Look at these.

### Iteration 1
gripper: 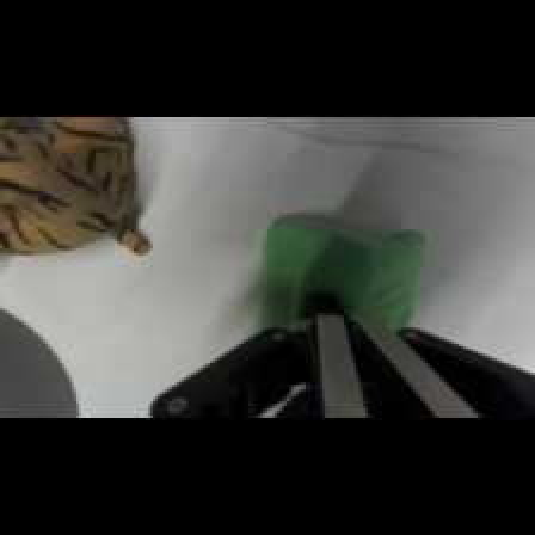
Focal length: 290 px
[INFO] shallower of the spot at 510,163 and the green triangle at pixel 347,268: The green triangle at pixel 347,268
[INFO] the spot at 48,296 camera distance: 18.5 cm

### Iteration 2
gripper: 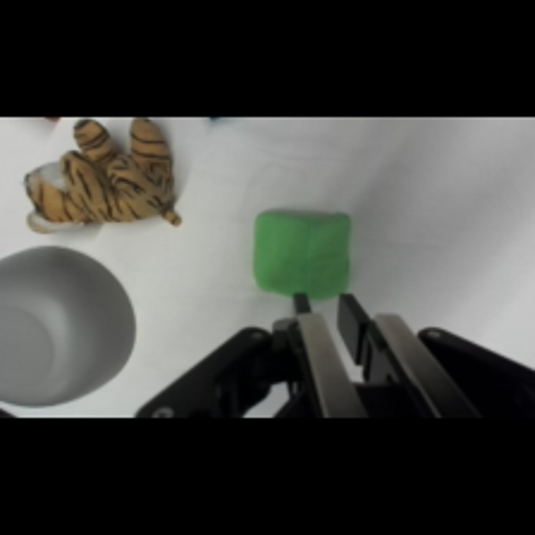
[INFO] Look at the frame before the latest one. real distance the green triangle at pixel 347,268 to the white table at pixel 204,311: 9.9 cm
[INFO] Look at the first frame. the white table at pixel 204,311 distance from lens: 19.2 cm
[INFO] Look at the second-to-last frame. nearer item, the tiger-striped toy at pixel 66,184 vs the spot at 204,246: The tiger-striped toy at pixel 66,184
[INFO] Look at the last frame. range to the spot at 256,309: 32.4 cm
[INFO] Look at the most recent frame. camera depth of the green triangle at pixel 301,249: 28.3 cm
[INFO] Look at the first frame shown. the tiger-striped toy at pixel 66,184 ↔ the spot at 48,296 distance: 11.0 cm
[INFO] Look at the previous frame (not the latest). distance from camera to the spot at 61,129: 14.4 cm
